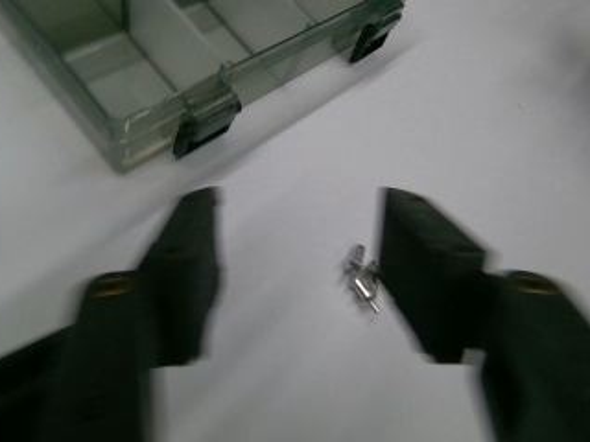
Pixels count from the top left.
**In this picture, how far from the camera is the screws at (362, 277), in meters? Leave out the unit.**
0.182

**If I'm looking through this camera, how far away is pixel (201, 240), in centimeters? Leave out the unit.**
8.1

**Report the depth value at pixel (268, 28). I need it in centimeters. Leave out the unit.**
19.5

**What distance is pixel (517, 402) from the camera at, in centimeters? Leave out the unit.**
6.1

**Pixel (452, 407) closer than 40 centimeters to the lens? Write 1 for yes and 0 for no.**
1

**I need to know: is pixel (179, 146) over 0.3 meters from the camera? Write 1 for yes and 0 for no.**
0

